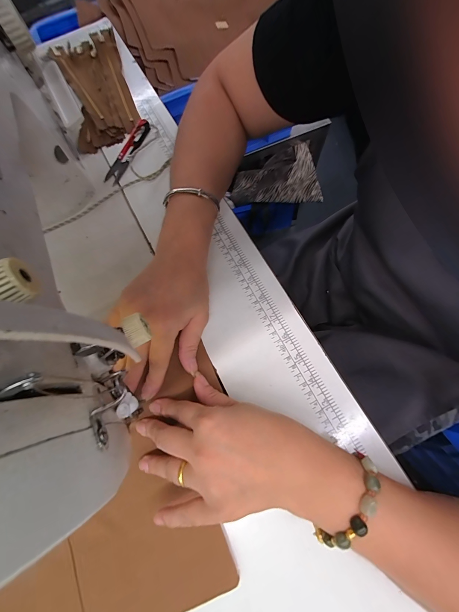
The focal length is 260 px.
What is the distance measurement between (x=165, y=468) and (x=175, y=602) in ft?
0.372

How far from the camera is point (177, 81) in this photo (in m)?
0.530

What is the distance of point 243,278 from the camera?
1.005 feet

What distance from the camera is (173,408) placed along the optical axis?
0.245 m

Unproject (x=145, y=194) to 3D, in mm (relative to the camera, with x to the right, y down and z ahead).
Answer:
(-112, -148, 347)

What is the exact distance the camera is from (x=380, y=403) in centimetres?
33.6

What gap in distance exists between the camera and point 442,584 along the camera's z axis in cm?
16.8

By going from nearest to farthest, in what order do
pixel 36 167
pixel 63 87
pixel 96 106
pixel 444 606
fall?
pixel 444 606 → pixel 36 167 → pixel 63 87 → pixel 96 106

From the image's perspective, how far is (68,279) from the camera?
315 millimetres

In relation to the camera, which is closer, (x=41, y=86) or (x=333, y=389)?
(x=333, y=389)

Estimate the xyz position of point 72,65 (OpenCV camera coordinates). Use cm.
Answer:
(-23.9, -36.7, 40.0)

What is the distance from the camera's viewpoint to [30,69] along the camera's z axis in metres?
0.317

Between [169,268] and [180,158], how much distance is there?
133mm

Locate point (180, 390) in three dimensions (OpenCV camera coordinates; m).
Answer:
(-0.050, 0.087, 0.271)

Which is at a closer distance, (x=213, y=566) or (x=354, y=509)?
(x=354, y=509)

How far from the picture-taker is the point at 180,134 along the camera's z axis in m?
0.298

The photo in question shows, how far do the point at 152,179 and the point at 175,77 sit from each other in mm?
340

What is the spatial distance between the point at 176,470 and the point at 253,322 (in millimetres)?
156

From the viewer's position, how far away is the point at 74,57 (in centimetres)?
40.0

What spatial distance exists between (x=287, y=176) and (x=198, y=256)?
23.23 inches

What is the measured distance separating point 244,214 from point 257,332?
0.607 m

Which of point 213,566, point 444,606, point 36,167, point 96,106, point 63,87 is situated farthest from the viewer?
point 96,106

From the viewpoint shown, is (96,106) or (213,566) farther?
(96,106)
